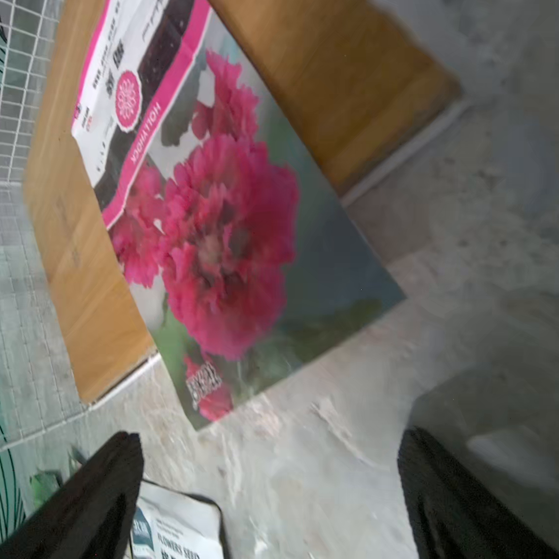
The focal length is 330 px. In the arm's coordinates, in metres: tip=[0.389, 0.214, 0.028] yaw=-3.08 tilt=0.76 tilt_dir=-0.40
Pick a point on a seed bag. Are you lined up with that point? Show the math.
Seed bag: at (217, 213)
Spot straight below the gripper: (311, 409)
Error right in the image: about -0.038 m
Error up in the image: about 0.061 m
Image right, in the arm's axes = (cos(yaw), sin(yaw)) = (cos(-3.08), sin(-3.08)) = (-0.998, -0.062)
Image up, in the arm's axes = (-sin(yaw), cos(yaw)) = (0.062, -0.998)
Move = error right * image right + error up * image up = -0.038 * (-0.998, -0.062) + 0.061 * (0.062, -0.998) = (0.042, -0.059) m
Goal = tip + move = (0.389, 0.214) + (0.042, -0.059) = (0.431, 0.155) m
Distance to move = sqrt(0.042^2 + (-0.059)^2) = 0.072 m
Lined up (within 0.02 m)? 0.072 >= 0.02, so no
